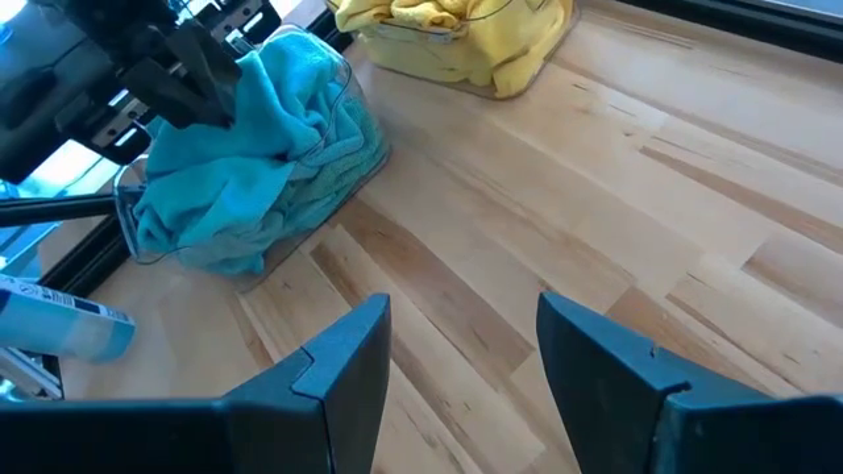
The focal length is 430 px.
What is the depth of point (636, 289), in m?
0.308
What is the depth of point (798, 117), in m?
0.318
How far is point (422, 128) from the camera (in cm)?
45.9
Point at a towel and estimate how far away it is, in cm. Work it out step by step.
Pixel: (250, 182)
Edge pixels: (141, 248), (347, 92)
Size in pixels = √((347 − 141)² + (248 − 92)²) = 258 px
Physical size ≈ 22.9 cm
Distance from the camera = focal length × physical size / size in pixels = 430 × 22.9 / 258 = 38.2 cm
